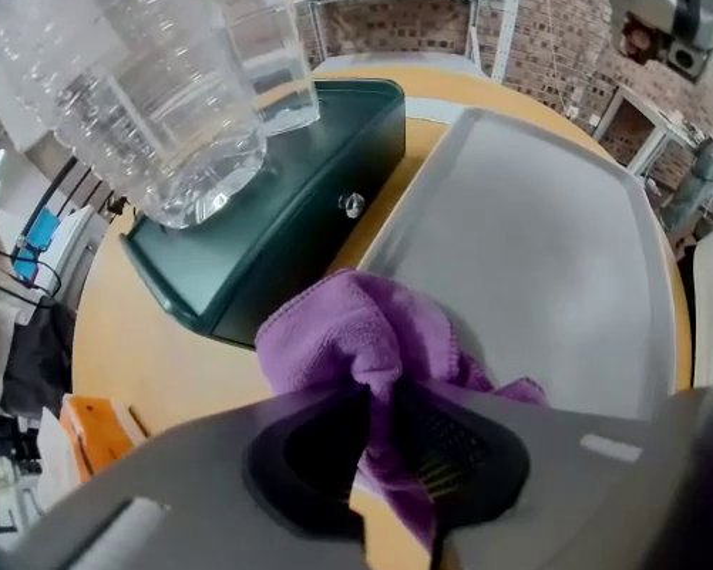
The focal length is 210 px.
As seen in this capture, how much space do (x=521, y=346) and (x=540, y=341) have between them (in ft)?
0.051

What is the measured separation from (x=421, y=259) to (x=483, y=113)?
244mm

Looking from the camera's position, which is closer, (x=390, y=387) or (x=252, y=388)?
(x=390, y=387)

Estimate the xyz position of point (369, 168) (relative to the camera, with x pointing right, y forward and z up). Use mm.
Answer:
(9, 158, 94)

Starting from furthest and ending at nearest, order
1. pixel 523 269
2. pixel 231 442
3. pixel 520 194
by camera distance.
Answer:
pixel 520 194
pixel 523 269
pixel 231 442

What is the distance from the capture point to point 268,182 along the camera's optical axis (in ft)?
0.394

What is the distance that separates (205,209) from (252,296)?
6.4 cm

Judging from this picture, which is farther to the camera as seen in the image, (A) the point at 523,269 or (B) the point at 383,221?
(B) the point at 383,221

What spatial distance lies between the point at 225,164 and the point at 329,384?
0.139m

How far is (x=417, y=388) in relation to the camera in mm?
85

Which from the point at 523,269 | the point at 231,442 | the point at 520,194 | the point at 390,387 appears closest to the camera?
the point at 231,442

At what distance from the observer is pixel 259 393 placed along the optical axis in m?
0.142

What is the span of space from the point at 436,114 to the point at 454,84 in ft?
0.585

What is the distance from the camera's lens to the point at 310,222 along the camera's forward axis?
0.419ft

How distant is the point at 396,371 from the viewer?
0.096 meters

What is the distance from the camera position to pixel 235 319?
0.106 m

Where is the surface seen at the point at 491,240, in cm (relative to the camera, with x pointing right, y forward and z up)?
(10.5, 14.6, 3.4)

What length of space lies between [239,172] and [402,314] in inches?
5.01

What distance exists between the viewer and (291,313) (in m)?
0.108

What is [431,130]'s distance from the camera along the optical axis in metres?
0.231

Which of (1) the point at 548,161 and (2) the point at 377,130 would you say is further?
(1) the point at 548,161

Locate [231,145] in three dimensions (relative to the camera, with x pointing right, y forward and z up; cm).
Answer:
(-8.1, 11.2, 8.7)

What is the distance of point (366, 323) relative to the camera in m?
0.101
